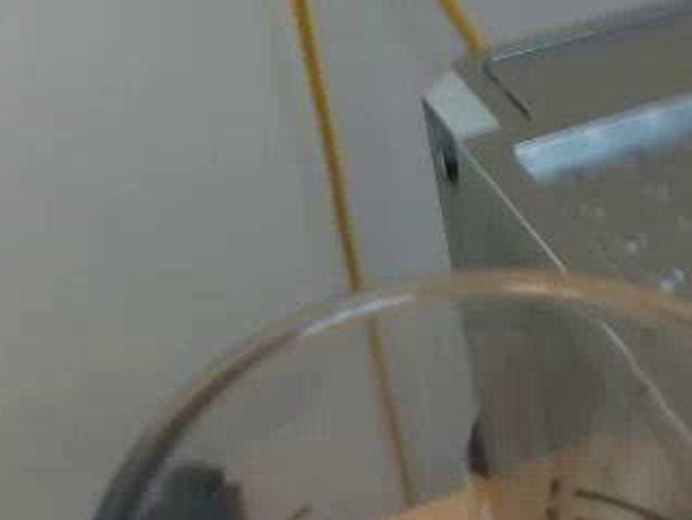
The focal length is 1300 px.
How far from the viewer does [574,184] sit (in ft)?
1.11

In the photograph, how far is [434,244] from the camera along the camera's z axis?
3.907ft

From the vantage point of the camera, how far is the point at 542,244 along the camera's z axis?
0.31 meters

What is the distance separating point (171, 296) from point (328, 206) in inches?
6.13

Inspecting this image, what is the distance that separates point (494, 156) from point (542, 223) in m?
0.04

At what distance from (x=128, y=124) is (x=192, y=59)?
2.87 inches

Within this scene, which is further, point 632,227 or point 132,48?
point 132,48

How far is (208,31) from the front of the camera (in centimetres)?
104.1

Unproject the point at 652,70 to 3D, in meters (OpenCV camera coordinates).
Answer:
(0.089, -0.056, 0.377)

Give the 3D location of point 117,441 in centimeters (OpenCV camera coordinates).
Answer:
(-20.4, 16.3, 119.5)

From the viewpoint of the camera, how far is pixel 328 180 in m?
1.12

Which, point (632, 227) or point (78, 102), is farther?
point (78, 102)

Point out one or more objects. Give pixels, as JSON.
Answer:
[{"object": "measuring glass", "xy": [488, 307]}]

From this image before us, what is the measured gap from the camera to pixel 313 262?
1.16 metres

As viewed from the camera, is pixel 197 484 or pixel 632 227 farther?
pixel 632 227

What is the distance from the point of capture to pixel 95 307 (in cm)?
112.3

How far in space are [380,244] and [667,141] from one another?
2.712ft

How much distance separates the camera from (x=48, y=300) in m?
1.11
